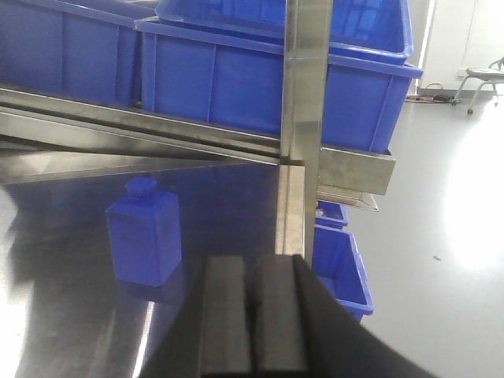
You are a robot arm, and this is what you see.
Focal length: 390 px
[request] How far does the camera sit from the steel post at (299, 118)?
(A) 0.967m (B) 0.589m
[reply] (B)
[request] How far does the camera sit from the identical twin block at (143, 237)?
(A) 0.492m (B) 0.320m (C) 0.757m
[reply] (B)
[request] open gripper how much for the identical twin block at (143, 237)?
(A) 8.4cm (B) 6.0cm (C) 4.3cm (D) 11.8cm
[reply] (B)
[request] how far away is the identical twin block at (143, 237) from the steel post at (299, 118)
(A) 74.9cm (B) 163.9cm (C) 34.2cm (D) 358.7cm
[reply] (C)
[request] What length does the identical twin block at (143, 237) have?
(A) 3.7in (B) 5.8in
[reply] (A)
